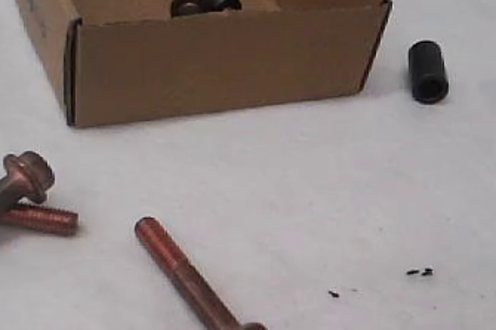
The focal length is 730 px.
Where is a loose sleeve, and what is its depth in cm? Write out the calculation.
Position in the image: (427, 68)
Edge pixels: (407, 72), (446, 72)
Apparent size = 446 - 407 = 39 px
True size ≈ 1.8 cm
Depth = focal length · true size / apparent size = 730 · 1.8 / 39 = 33.7 cm
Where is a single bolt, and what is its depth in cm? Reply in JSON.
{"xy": [185, 274], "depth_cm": 24.6}
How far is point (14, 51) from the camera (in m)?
0.336
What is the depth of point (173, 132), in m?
0.315
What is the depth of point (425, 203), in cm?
30.7
